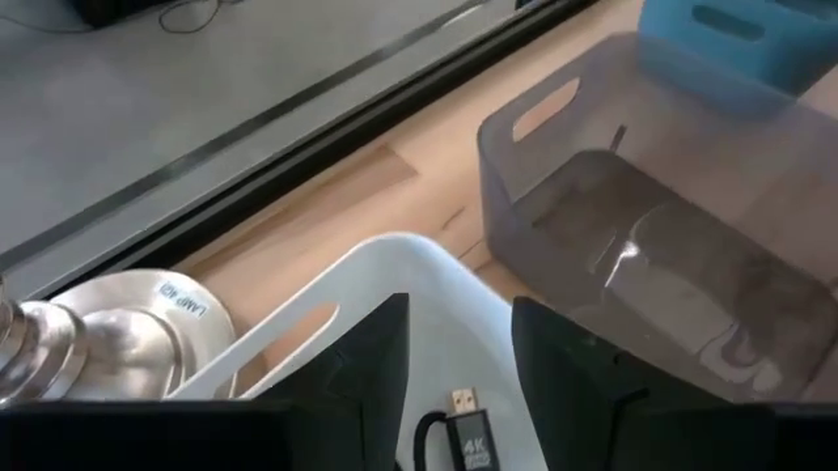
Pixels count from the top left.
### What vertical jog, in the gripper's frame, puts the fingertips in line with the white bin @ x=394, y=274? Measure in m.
down by 0.021

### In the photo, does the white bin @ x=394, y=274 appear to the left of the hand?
yes

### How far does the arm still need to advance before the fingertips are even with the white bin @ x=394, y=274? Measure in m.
0.071

